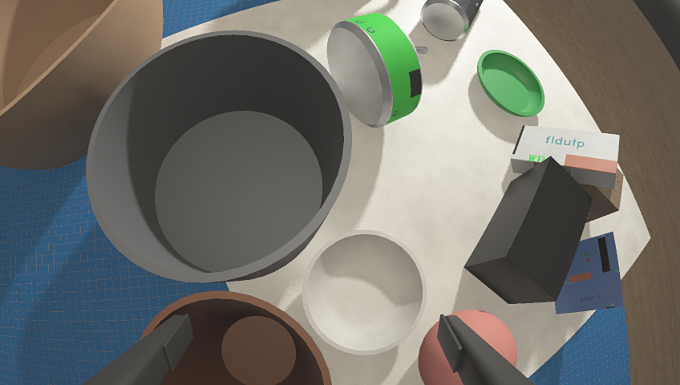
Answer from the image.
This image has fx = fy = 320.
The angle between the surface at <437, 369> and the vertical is 27°.
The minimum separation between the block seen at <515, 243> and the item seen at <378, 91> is 10 centimetres.
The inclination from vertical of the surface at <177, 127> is 4°.
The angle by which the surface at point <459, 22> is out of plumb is 1°.
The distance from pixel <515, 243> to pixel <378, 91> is 13 centimetres.
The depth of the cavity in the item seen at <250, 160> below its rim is 8 centimetres.
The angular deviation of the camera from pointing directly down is 20°.
